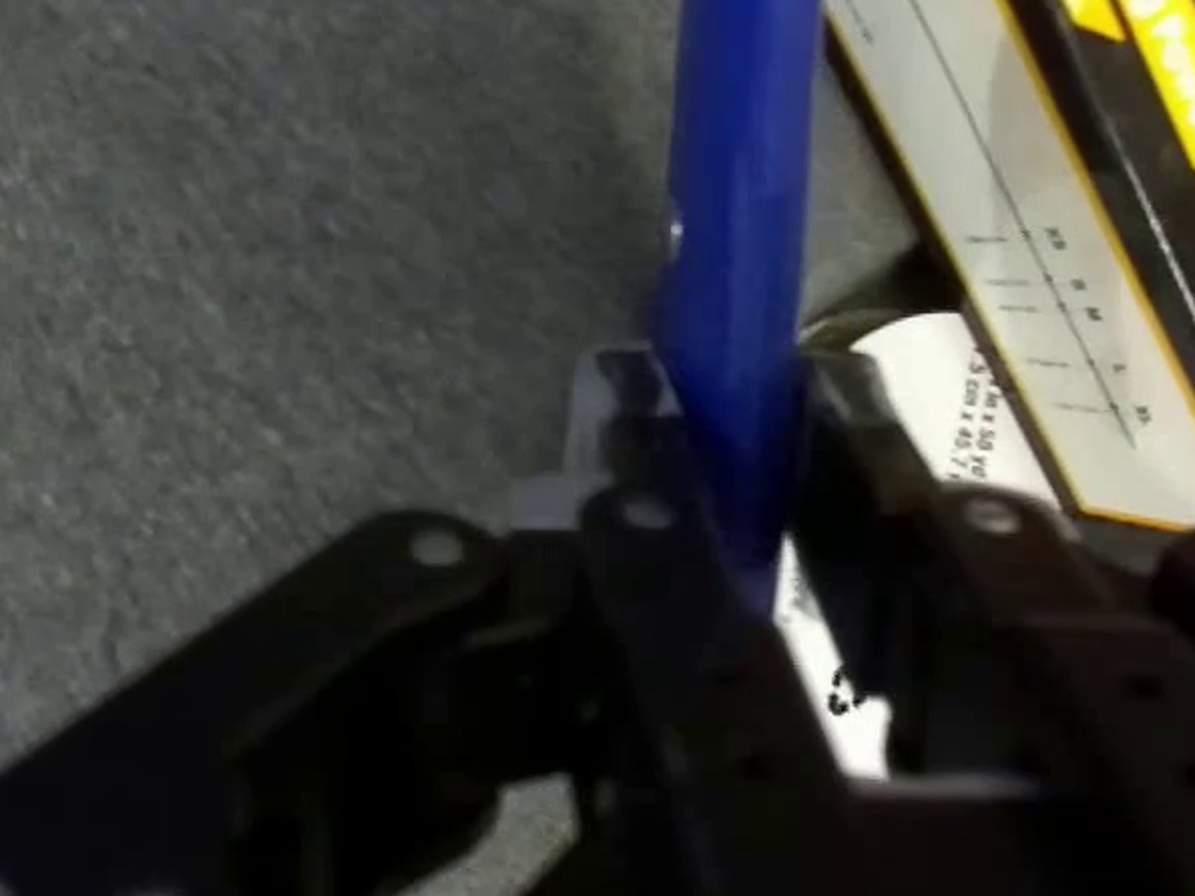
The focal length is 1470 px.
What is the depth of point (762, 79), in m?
0.161
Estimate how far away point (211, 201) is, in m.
0.278
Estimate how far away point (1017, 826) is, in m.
0.093
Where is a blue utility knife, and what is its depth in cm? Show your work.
Position in the image: (742, 41)
Edges: (673, 136), (807, 144)
Apparent size = √((807 − 673)² + (144 − 136)²) = 134 px
Real size ≈ 1.5 cm
Distance = focal length × real size ÷ apparent size = 1470 × 1.5 ÷ 134 = 16.5 cm
